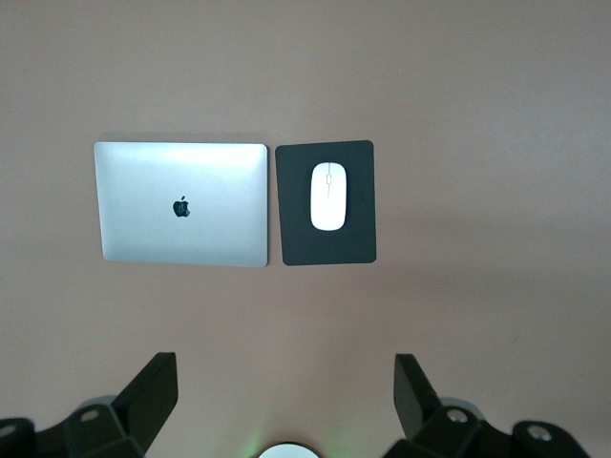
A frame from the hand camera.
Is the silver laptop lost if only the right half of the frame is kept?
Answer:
yes
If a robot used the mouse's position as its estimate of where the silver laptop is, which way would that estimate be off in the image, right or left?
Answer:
right
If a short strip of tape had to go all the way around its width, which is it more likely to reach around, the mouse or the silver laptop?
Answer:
the mouse
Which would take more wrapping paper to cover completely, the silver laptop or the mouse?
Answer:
the silver laptop
